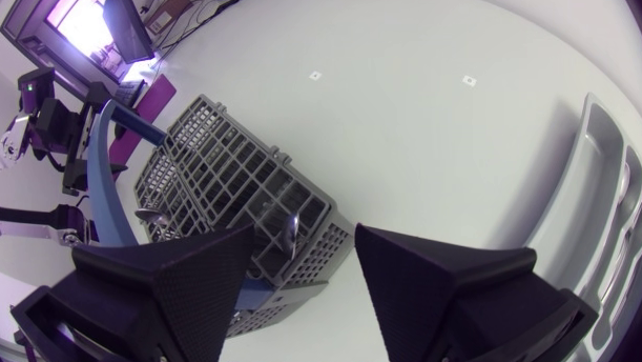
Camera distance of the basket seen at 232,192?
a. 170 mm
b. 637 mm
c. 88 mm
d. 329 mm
a
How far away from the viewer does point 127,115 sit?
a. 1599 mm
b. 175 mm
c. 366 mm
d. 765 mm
b
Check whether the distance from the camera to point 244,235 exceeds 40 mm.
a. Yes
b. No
a
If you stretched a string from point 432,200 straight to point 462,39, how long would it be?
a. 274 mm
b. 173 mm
a
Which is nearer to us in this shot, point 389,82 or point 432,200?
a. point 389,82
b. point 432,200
b
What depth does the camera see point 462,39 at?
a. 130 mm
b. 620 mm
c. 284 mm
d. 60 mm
c
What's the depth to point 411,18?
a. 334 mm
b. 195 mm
a
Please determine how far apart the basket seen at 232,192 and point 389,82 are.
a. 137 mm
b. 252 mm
b
